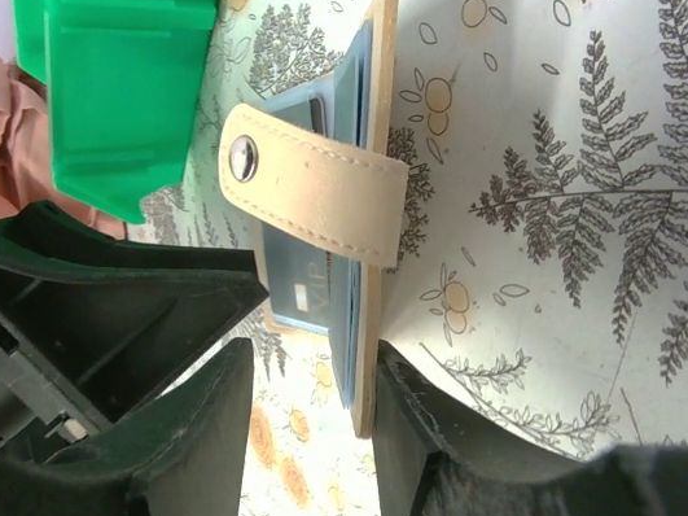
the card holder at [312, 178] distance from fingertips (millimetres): 47
